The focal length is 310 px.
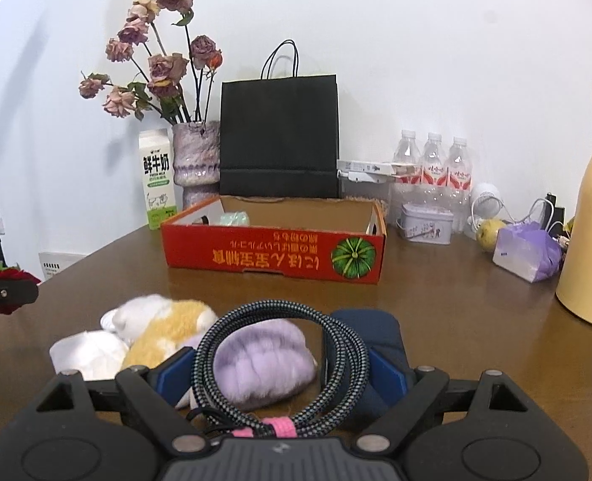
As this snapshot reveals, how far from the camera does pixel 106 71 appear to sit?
75.2 centimetres

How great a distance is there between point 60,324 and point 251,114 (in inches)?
20.88

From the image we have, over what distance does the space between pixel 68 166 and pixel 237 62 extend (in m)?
0.703

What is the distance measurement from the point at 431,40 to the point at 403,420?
2.628ft

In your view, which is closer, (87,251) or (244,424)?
(244,424)

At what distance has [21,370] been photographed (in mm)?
213

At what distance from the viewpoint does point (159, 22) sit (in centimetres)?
68.1

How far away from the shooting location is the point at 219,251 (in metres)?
0.443

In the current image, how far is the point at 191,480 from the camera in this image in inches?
1.53

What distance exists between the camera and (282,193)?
65.6 centimetres

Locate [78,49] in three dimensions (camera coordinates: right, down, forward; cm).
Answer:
(-72.5, -69.5, 73.7)

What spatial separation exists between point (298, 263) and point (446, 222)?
0.348 m

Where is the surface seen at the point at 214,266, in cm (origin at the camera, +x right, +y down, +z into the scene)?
(-12.1, 3.8, 45.5)

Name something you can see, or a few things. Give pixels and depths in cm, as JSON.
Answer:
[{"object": "purple plush", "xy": [261, 361], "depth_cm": 18.6}, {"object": "tin", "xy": [425, 224], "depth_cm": 59.2}, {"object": "milk carton", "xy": [157, 180], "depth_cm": 66.1}, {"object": "white-and-orange plush", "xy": [164, 328], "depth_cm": 22.0}, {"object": "black paper bag", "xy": [280, 138], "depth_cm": 62.7}, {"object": "open red cardboard box", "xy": [273, 256], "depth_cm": 43.0}]

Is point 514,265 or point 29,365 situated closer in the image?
point 29,365

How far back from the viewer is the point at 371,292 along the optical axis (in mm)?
396

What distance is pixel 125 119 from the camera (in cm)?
79.4

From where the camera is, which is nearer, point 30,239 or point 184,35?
point 184,35
